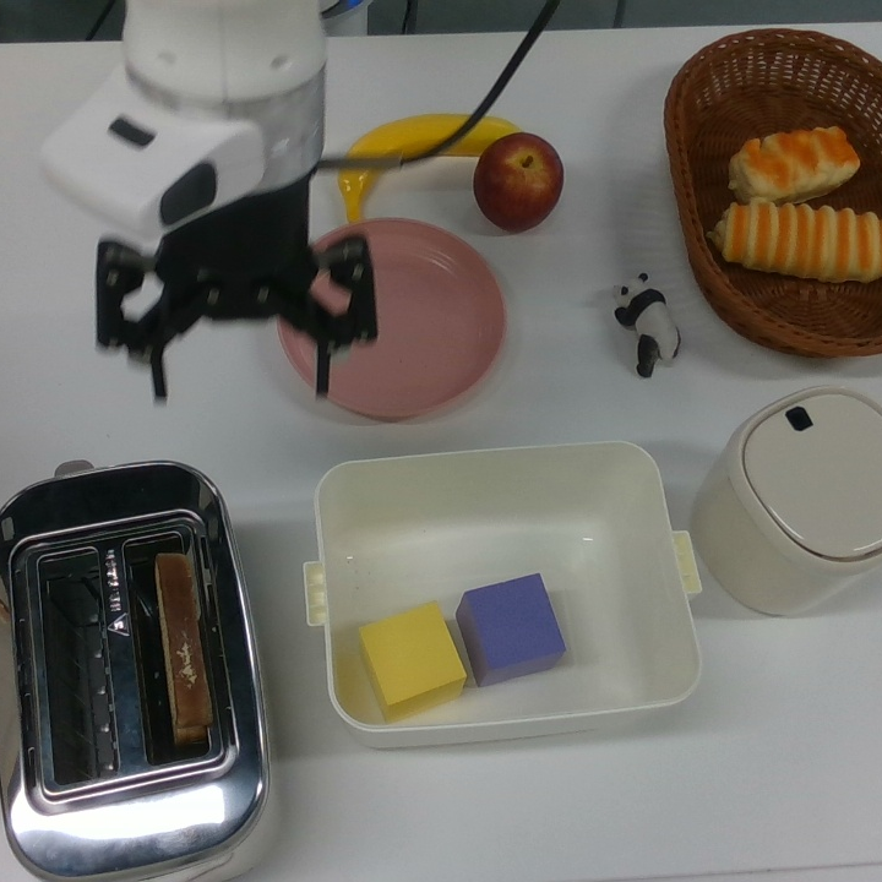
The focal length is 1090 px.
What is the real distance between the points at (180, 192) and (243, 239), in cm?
6.3
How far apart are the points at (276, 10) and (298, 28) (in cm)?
1.7
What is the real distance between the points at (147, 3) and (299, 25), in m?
0.061
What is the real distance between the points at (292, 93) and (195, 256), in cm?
9.9
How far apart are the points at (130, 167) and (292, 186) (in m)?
0.088
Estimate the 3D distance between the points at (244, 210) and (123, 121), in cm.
6.9
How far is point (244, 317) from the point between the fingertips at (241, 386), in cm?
6.5
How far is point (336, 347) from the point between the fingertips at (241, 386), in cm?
6.8
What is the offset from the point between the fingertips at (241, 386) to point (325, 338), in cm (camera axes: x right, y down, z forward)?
5.1, -2.4, -3.8
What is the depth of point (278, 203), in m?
0.507
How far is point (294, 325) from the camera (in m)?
0.584
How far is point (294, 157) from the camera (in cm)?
48.5
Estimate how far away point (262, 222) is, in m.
0.509
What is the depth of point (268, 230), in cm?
51.5
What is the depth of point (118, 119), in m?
0.458
